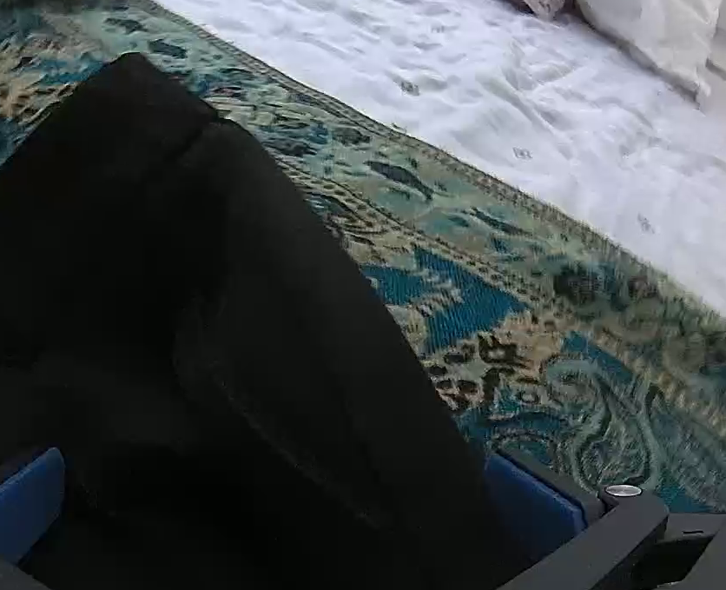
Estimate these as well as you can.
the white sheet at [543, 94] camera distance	45.5 cm
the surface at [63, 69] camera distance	30.0 cm
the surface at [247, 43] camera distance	38.9 cm
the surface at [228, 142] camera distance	17.5 cm
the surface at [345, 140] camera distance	31.3 cm
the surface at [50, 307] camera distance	16.7 cm
